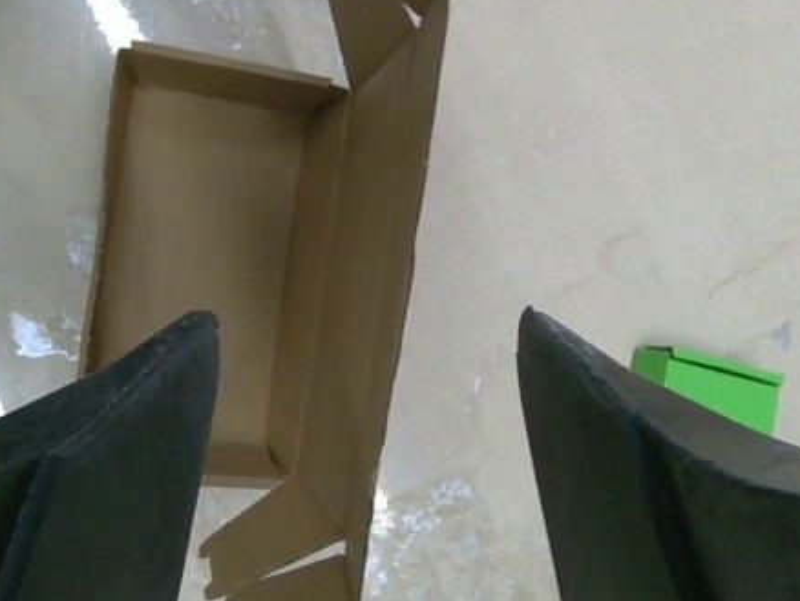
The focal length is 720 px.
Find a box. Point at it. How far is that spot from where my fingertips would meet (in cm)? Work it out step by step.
Where the fingertips would meet: pixel (365, 324), depth ≈ 14.9 cm
Box: pixel (742, 391), depth ≈ 41.2 cm
Ahead = object depth − fingertip depth = 41.2 − 14.9 = 26.3 cm
Right of the fingertips ≈ 21.5 cm
Down from the fingertips ≈ 7.1 cm
Total distance = √(ahead² + right² + down²) = √(26.3² + 21.5² + 7.1²) = 34.7 cm
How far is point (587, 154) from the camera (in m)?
0.423
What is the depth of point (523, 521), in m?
0.396
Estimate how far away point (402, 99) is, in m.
0.226
